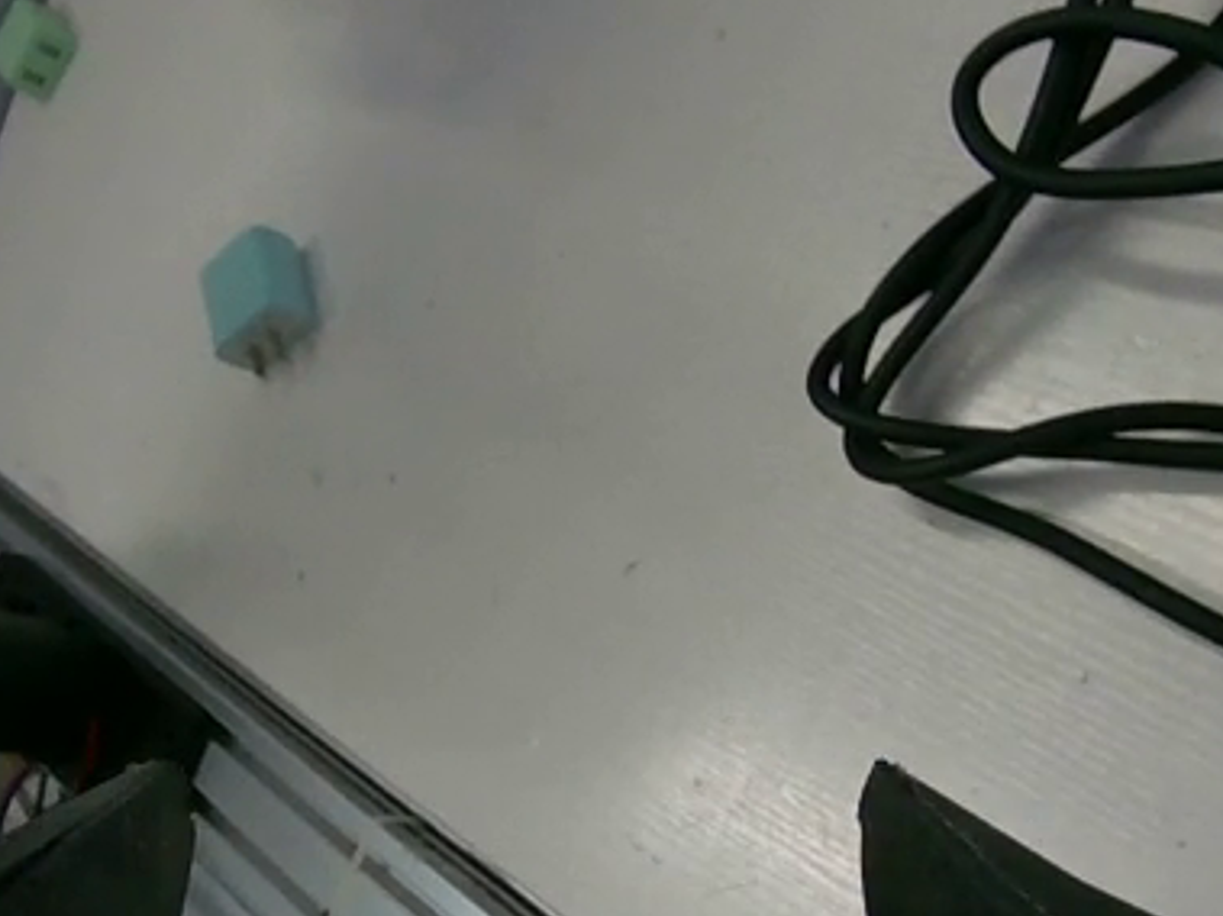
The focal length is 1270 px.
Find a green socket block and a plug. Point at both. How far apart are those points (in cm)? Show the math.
Green socket block: at (33, 46), depth ~ 68.7 cm
Plug: at (256, 282), depth ~ 51.4 cm
Gap across the image ~ 24.4 cm
Depth gap = 68.7 - 51.4 = 17.3 cm
Distance = sqrt(gap across the image**2 + depth gap**2) = sqrt(24.4**2 + 17.3**2) = 29.9 cm
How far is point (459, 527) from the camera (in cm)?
45.8
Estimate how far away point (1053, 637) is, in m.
0.32
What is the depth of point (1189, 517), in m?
0.30
